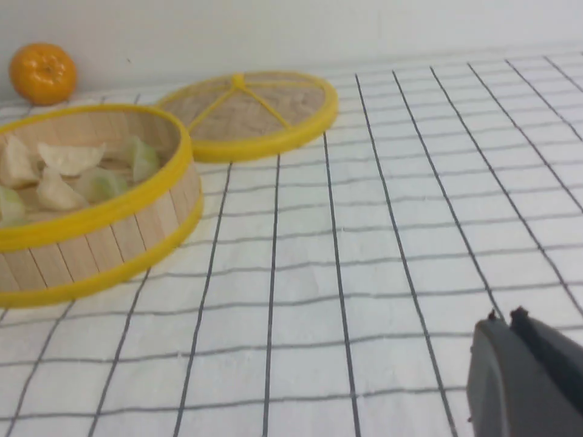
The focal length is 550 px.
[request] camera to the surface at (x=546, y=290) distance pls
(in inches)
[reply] 13.8 in
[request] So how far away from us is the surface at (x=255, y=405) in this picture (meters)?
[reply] 0.300 m
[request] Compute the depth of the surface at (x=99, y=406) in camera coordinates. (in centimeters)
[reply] 31.1 cm
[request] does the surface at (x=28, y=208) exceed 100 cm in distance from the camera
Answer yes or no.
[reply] no
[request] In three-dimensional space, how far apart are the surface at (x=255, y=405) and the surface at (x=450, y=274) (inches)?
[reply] 6.3 in
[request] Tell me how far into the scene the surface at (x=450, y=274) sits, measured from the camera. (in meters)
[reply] 0.372 m
